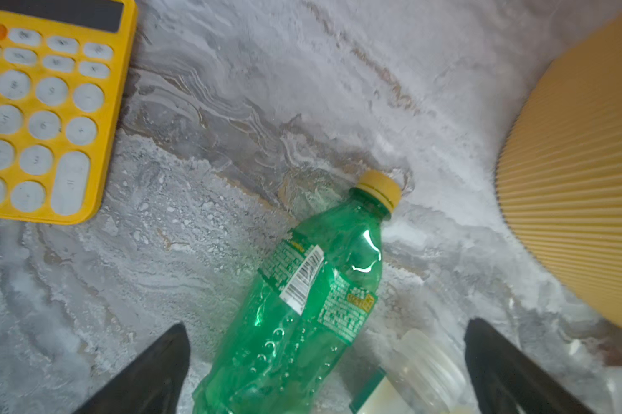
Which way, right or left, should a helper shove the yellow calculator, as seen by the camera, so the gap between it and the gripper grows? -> Left
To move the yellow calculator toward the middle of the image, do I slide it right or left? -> Right
